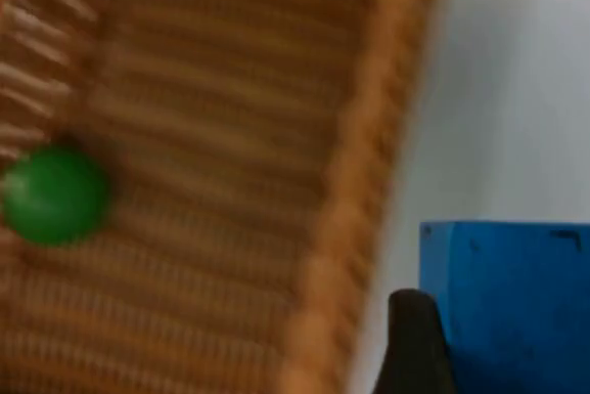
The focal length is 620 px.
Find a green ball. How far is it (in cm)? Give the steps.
Pixel: (55, 202)
Edges: (56, 145), (56, 245)
Span in pixels = 245 - 145 = 100 px
True span ≈ 4.5 cm
Distance = focal length × true span / span in pixels = 620 × 4.5 / 100 = 27.9 cm
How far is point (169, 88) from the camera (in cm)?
31.0
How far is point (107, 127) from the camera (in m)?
0.31
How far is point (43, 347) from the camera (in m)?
0.29
